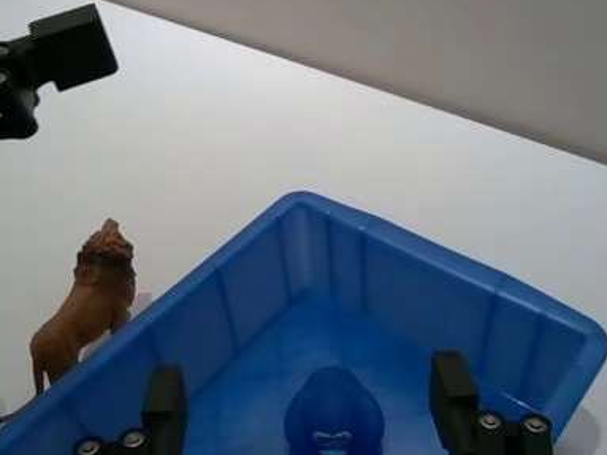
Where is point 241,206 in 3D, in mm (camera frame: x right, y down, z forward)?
(-46, -15, 459)

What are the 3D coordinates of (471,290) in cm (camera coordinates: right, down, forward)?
(7.9, 3.0, 29.8)

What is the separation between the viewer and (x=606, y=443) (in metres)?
0.306

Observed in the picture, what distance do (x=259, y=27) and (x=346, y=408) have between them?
1.442 ft

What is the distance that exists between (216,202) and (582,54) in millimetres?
280

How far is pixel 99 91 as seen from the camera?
1.941 ft

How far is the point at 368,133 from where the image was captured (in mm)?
508

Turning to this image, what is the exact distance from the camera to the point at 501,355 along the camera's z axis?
310mm

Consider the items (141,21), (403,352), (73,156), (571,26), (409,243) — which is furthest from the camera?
(141,21)

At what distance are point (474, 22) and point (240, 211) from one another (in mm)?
228

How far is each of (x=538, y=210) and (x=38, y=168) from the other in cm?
39.1

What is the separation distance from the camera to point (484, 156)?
1.561 feet

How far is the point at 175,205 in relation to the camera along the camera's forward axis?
46.7cm

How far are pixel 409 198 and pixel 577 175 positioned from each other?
0.122m

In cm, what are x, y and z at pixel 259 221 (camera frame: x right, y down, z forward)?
(-2.4, -0.3, 33.7)

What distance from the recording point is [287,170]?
0.485m

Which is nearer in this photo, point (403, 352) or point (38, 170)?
point (403, 352)

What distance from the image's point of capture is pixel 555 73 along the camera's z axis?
0.456 m

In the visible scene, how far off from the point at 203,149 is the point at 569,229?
0.283m

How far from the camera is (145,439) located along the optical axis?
0.149 metres

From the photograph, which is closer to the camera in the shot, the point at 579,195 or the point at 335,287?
the point at 335,287

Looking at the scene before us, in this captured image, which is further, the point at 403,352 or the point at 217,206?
the point at 217,206

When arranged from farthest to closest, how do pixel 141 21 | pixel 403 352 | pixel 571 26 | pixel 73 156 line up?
1. pixel 141 21
2. pixel 73 156
3. pixel 571 26
4. pixel 403 352
